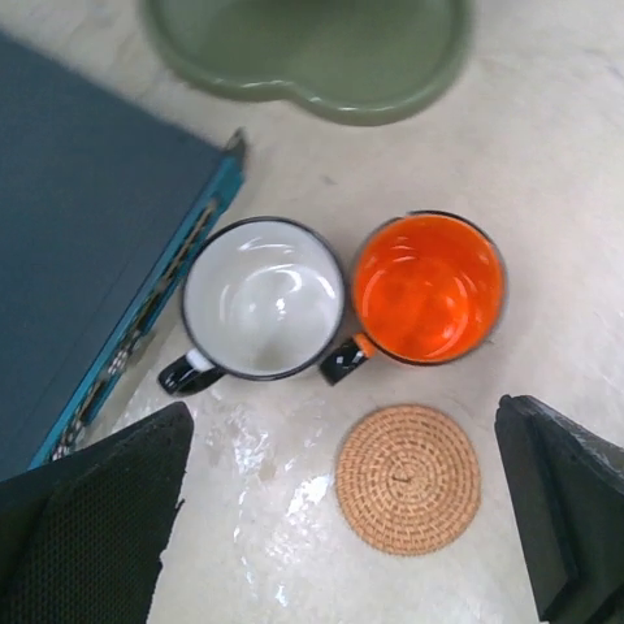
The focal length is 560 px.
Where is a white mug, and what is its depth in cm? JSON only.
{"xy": [265, 298], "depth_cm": 30.9}
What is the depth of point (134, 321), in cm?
35.2
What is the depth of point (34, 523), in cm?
7.8
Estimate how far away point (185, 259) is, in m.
0.380
